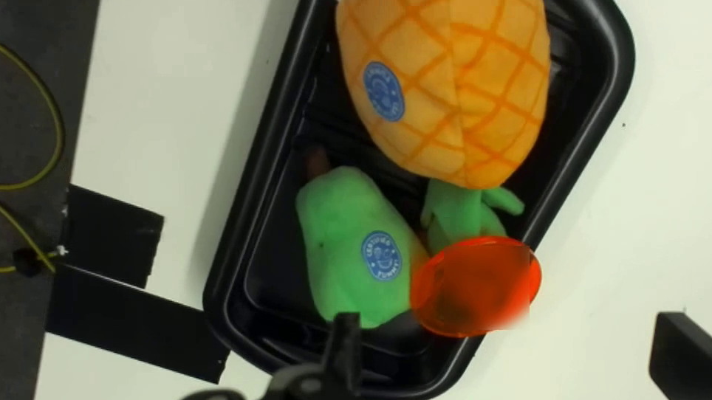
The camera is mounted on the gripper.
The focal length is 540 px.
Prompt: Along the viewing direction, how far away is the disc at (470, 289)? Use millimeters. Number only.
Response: 267

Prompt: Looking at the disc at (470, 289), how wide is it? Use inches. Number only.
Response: 2.8

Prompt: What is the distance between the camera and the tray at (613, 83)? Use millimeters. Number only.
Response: 252

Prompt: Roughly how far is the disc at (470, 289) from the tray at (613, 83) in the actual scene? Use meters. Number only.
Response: 0.117

